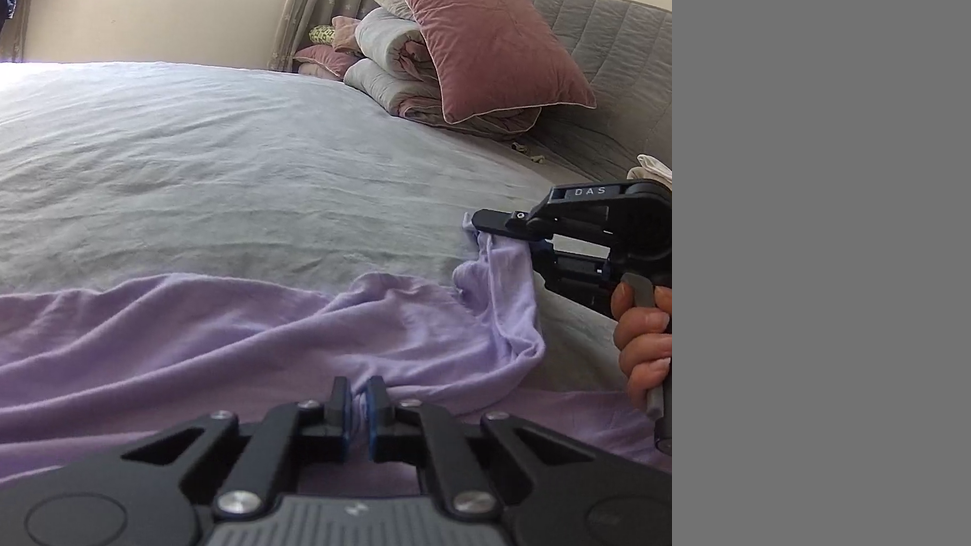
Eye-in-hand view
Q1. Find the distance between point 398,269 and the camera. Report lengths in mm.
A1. 286mm

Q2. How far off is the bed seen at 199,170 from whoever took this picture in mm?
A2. 366mm

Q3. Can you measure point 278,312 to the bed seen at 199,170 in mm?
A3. 236mm

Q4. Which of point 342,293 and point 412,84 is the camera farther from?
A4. point 412,84

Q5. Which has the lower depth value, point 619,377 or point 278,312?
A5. point 278,312

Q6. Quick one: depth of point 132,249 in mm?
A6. 231mm

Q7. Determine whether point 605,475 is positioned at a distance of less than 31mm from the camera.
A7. no

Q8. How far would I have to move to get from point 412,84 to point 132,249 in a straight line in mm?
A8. 962mm

